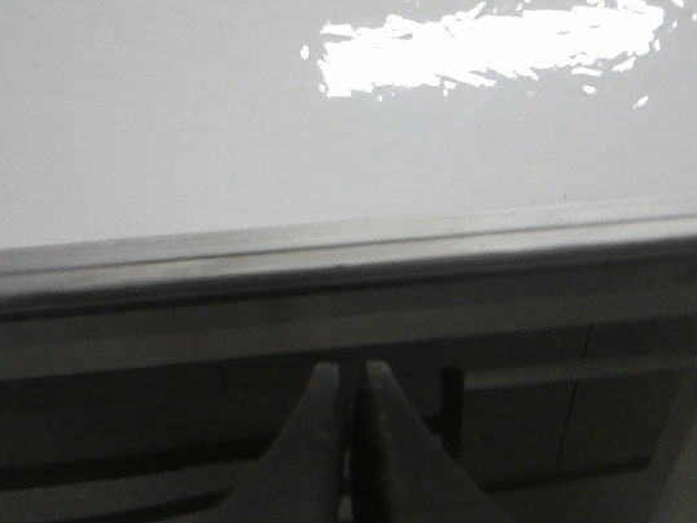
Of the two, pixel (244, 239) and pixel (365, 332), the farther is pixel (365, 332).
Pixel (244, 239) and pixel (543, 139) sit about 13 cm from each other.
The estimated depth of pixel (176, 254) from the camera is 24 cm.
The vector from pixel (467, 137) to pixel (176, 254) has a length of 12 cm.
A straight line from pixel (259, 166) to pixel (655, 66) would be 17 cm long.
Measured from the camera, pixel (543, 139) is 26 cm away.
